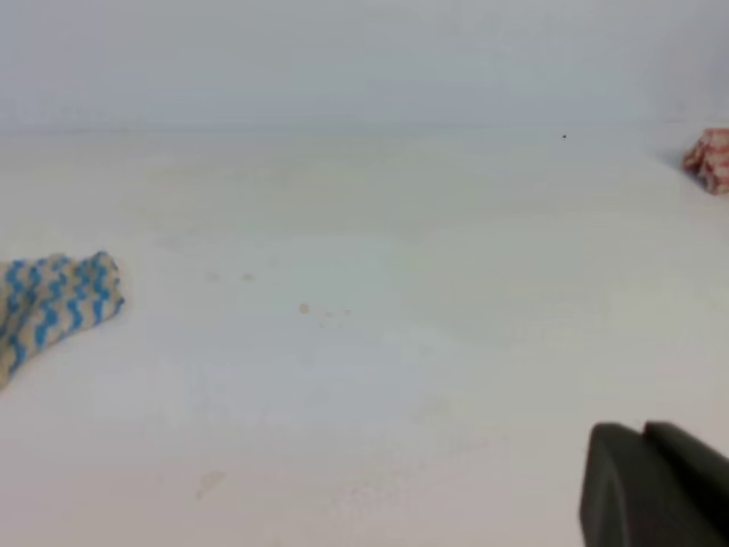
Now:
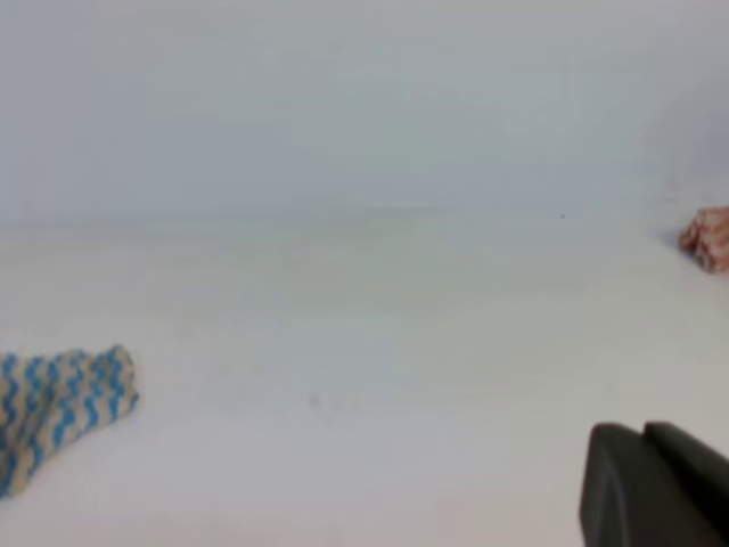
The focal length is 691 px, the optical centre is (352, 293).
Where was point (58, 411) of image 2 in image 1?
[40, 313]
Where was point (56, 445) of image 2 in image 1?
[38, 344]
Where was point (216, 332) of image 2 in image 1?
[204, 241]
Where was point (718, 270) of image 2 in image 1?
[721, 191]
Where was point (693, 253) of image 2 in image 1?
[696, 174]
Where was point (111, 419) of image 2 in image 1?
[95, 322]
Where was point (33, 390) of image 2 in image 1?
[14, 292]
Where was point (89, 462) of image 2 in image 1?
[72, 363]
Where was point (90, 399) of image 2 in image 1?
[73, 302]
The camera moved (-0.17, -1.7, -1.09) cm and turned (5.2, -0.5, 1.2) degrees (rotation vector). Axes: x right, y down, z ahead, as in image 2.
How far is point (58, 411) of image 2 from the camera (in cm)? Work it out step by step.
Match in image 1: (40, 313)
Lens distortion: small
With the camera's turn undone = (40, 313) rotated by (-5.2, 0.5, -1.2) degrees = (46, 382)
Parallax in y = 382 - 411 = -29 px
Pixels from centre = 382 - 293 = 89 px
Depth = (focal length * move down - pixels from centre * move ahead) / parallax = (691 * (-1.7) - 89 * (-1.09)) / (-29) = (-1174.7 - (-97.01)) / (-29) = -1077.69 / (-29) = 37.2 cm
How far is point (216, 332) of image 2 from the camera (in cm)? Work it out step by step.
Match in image 1: (204, 241)
Lens distortion: small
With the camera's turn undone = (204, 241) rotated by (-5.2, 0.5, -1.2) degrees = (210, 307)
Parallax in y = 307 - 332 = -25 px
Pixels from centre = 307 - 293 = 14 px
Depth = (focal length * move down - pixels from centre * move ahead) / parallax = (691 * (-1.7) - 14 * (-1.09)) / (-25) = (-1174.7 - (-15.26)) / (-25) = -1159.44 / (-25) = 46.4 cm
